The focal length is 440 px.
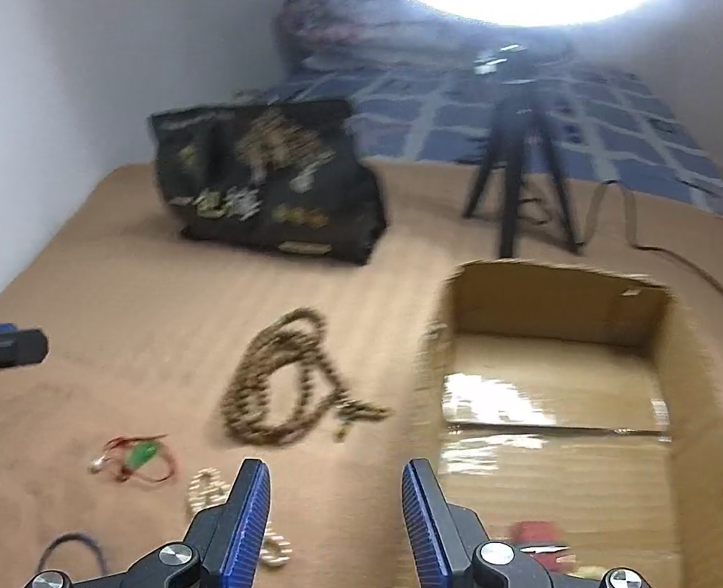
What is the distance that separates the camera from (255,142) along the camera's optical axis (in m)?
0.364

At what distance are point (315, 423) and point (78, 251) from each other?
1.382 feet

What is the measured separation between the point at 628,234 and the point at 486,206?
159 mm

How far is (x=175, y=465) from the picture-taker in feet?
0.834

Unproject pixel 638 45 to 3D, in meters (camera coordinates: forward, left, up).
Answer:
(1.069, -0.914, 0.861)

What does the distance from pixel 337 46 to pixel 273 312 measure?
2.948 feet

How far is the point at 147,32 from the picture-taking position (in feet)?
2.036

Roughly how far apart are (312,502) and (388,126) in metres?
0.594

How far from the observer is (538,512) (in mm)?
206

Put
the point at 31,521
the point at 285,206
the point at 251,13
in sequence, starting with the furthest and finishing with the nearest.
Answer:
the point at 251,13, the point at 285,206, the point at 31,521

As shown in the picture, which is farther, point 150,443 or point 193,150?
point 193,150

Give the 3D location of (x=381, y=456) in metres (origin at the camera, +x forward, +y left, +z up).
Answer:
(0.249, -0.013, -0.096)

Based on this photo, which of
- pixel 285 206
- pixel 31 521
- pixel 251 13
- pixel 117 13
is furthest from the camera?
pixel 251 13

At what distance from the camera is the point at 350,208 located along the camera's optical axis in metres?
0.358

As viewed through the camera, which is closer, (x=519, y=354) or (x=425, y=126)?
(x=519, y=354)

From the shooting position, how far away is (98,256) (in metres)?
0.462

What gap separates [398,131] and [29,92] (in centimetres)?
55.9

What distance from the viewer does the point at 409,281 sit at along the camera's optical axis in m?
0.369

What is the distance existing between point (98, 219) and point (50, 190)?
102mm

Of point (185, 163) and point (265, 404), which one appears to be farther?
point (185, 163)

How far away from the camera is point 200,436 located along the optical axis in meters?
0.270

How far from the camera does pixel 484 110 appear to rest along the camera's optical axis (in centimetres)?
73.3

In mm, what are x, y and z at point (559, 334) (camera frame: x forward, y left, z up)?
(293, -143, -25)
